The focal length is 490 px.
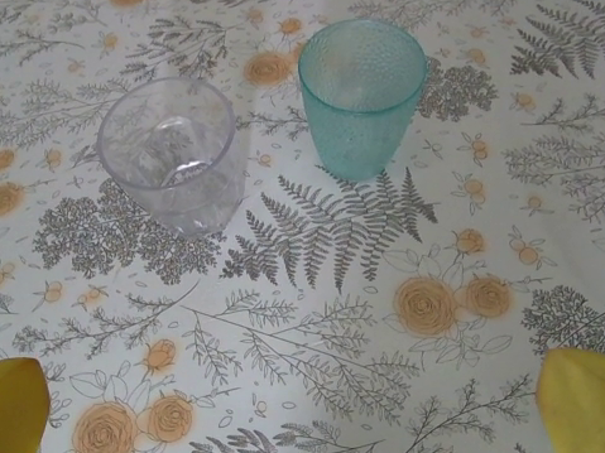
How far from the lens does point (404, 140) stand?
384mm

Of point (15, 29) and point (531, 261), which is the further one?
point (15, 29)

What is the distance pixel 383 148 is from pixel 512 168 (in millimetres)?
116

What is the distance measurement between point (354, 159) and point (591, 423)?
0.258m

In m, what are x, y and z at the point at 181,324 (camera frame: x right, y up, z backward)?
(-0.081, -0.066, -0.330)

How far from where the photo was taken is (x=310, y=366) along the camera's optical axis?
31.5 centimetres

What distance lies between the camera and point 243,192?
362 mm

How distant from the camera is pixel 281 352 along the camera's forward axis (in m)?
0.319

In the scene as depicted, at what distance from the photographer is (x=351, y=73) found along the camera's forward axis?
34.5cm

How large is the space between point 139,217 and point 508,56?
333 mm

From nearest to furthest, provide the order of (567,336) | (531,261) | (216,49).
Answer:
1. (567,336)
2. (531,261)
3. (216,49)

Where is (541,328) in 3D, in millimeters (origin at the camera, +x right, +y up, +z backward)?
(150, -64, -319)

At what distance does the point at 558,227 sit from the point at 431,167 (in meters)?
0.096

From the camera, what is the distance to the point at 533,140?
0.379m

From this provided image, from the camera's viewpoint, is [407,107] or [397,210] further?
[397,210]

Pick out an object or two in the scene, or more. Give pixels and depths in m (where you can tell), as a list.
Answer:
- table (316, 324): 0.326 m
- teal cup (361, 96): 0.358 m
- clear cup (174, 154)

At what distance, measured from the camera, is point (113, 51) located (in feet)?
1.449

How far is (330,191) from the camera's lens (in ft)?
1.208
